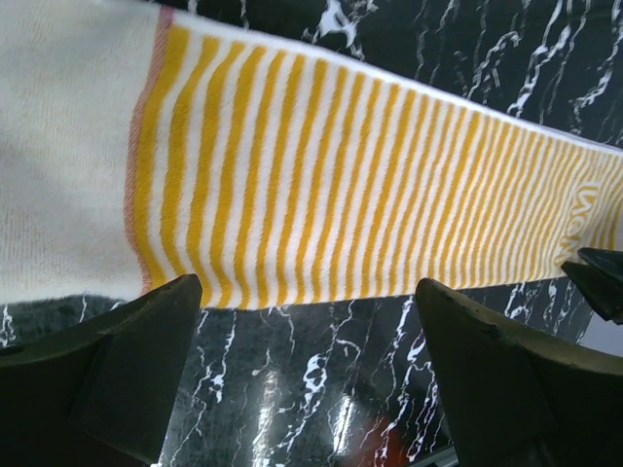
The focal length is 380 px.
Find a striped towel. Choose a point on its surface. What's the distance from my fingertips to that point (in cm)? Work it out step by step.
Where the fingertips would meet: at (308, 286), depth: about 14.9 cm
Striped towel: at (176, 143), depth: about 21.0 cm
Forward = object depth - fingertip depth = 21.0 - 14.9 = 6.1 cm
Right of the fingertips: about -7.4 cm
Down from the fingertips: about -7.1 cm
Straight-line distance = sqrt(forward^2 + right^2 + down^2) = sqrt(6.1^2 + (-7.4)^2 + (-7.1)^2) = 11.9 cm
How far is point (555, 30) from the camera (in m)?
0.35
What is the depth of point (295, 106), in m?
0.24
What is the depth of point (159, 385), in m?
0.11
